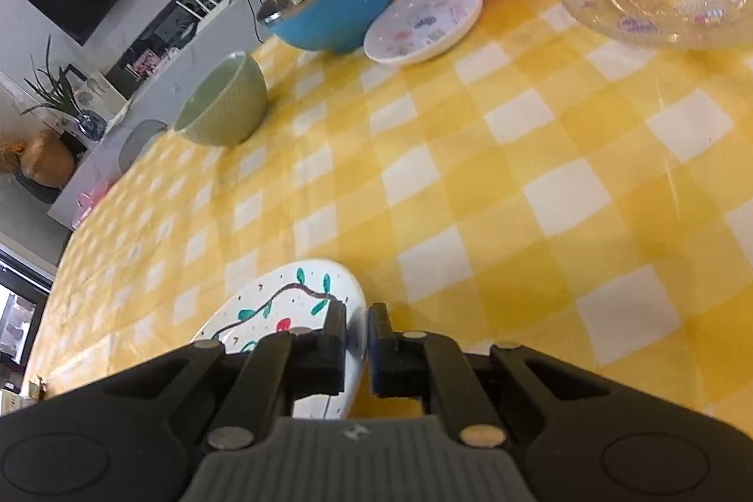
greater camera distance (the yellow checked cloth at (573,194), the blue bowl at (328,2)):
The blue bowl
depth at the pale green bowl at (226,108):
32 centimetres
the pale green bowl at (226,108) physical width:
8 centimetres
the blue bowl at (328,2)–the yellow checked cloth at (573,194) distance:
21 centimetres
